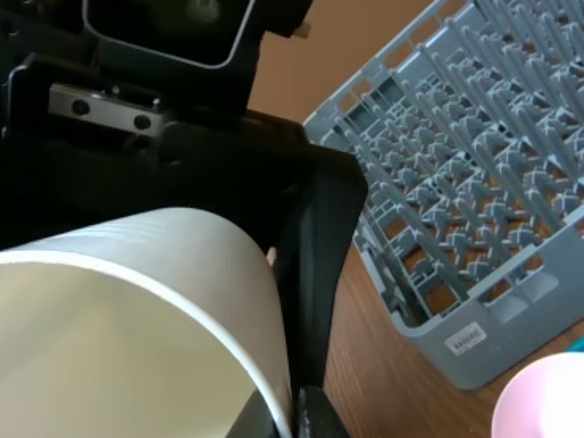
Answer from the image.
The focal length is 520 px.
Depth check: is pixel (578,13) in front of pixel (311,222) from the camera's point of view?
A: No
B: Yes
A

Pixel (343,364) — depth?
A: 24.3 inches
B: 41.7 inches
A

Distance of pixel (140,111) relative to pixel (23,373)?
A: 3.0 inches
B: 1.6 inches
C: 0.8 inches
A

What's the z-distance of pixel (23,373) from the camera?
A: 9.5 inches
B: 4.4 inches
B

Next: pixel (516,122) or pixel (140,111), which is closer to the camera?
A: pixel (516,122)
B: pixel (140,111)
B

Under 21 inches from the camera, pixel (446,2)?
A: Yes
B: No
B

